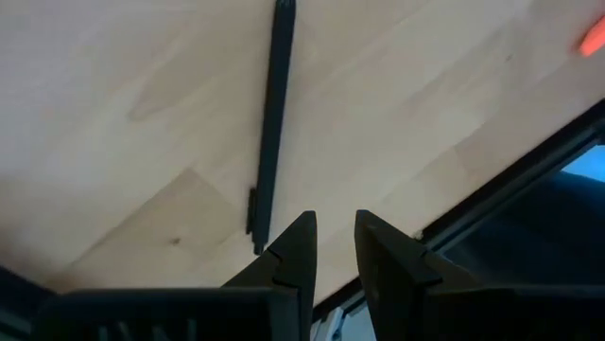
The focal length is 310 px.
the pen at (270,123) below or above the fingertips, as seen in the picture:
above
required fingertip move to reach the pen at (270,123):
left 0.03 metres, up 0.03 metres and forward 0.06 metres
